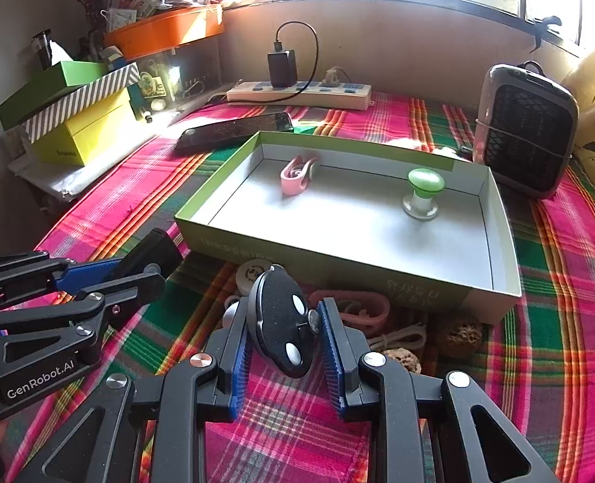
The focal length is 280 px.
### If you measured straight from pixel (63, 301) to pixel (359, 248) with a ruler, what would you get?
26.0 centimeters

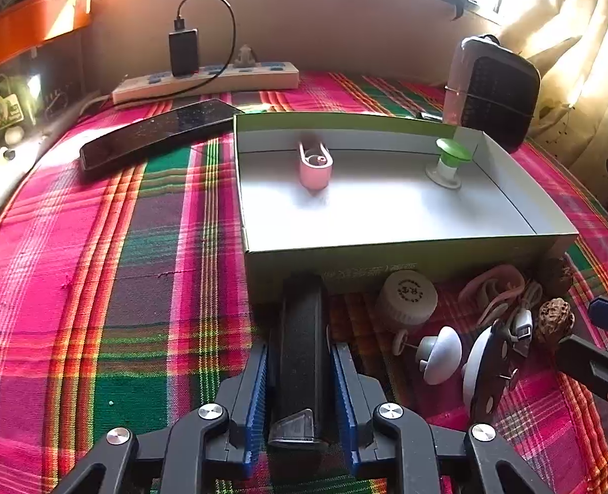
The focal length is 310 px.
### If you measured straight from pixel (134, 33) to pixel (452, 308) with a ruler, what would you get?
60.3 centimeters

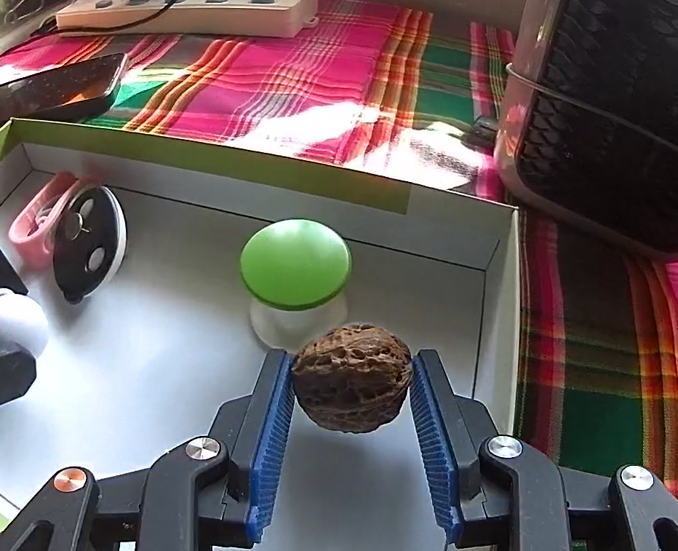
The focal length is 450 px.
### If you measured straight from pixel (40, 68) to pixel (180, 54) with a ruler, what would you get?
13.7 centimeters

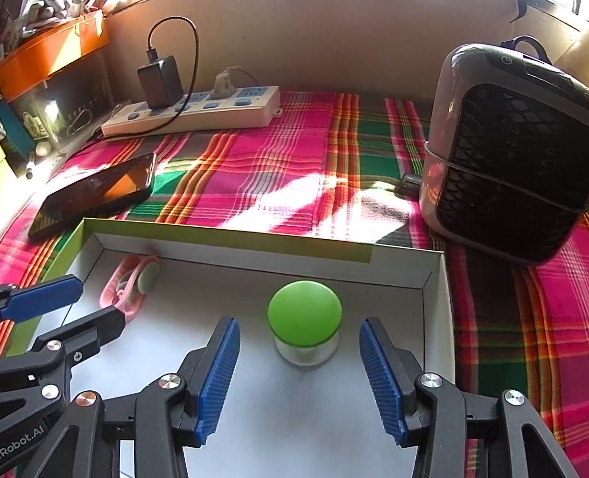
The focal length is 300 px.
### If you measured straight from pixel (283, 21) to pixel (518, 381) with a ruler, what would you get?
47.3 centimeters

